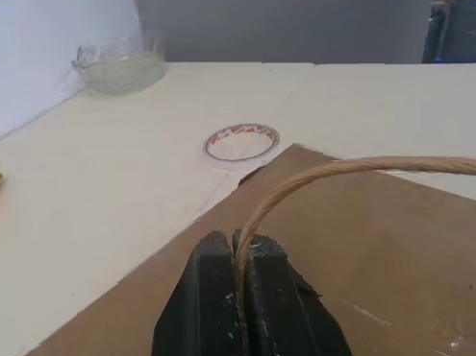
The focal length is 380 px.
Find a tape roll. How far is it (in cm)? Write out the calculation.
Location: (248, 163)
Edge pixels: (204, 147), (278, 147)
Apparent size = 278 − 204 = 74 px
Real size ≈ 8.9 cm
Depth = focal length × real size / apparent size = 380 × 8.9 / 74 = 45.7 cm
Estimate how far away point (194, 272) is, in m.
0.073
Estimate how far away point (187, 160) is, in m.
0.452
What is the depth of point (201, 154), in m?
0.458
